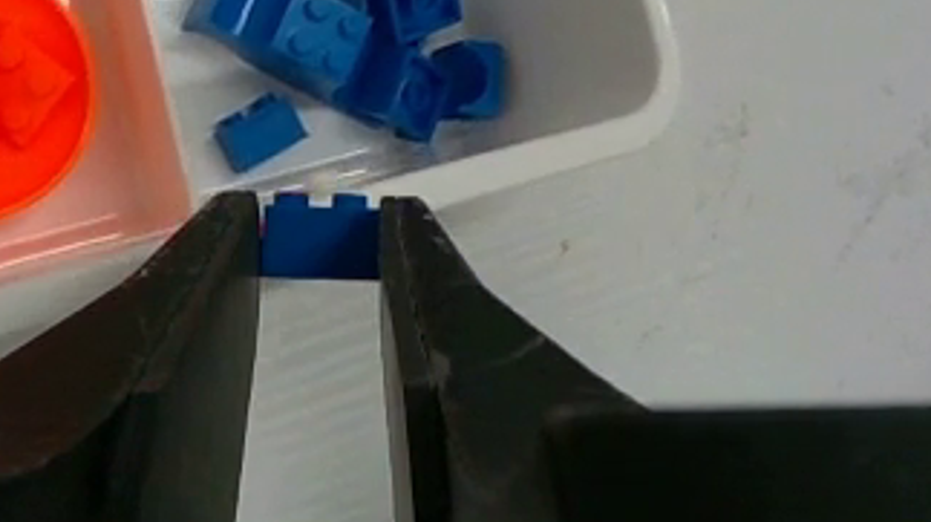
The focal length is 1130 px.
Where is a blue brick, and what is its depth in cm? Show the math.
Pixel: (318, 235)
Edge pixels: (321, 206), (321, 278)
Size in the image = 278 − 206 = 72 px
True size ≈ 1.0 cm
Distance from the camera = focal length × true size / size in the image = 1130 × 1.0 / 72 = 15.7 cm
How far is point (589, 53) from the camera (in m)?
0.224
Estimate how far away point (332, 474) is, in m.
0.241
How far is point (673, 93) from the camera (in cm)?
20.8
